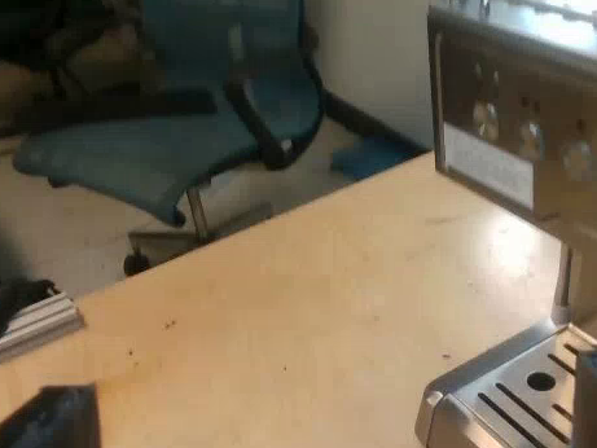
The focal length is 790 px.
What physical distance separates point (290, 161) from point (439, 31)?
4.064ft

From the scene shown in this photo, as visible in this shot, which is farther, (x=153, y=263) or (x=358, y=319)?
(x=153, y=263)

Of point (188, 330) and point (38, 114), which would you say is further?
point (38, 114)

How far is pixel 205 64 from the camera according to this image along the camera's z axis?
66.65 inches

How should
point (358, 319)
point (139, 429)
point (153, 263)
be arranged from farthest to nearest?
1. point (153, 263)
2. point (358, 319)
3. point (139, 429)

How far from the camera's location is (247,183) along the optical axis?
94.87 inches

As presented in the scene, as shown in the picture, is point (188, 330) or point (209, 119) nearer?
point (188, 330)

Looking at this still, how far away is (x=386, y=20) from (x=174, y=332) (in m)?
1.600

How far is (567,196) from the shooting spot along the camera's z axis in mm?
362

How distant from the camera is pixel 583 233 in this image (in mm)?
365

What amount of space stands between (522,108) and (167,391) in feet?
1.365

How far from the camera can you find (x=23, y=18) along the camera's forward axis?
8.250 feet

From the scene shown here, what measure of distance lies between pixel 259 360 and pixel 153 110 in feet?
3.584

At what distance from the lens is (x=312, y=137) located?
165.5 cm

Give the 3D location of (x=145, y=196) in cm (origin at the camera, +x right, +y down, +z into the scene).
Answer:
(-27.5, -5.0, 144.0)

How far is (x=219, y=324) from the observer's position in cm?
72.8

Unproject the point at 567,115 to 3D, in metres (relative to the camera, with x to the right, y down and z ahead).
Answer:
(0.115, -0.046, 0.337)

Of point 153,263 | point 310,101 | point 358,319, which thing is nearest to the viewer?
point 358,319

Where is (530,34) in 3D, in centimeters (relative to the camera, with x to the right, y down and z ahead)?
(10.0, -8.2, 34.2)

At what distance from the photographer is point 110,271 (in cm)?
220.9

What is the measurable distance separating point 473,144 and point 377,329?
12.05 inches

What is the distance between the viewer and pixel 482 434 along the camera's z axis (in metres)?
0.505

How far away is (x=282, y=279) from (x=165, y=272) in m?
0.127
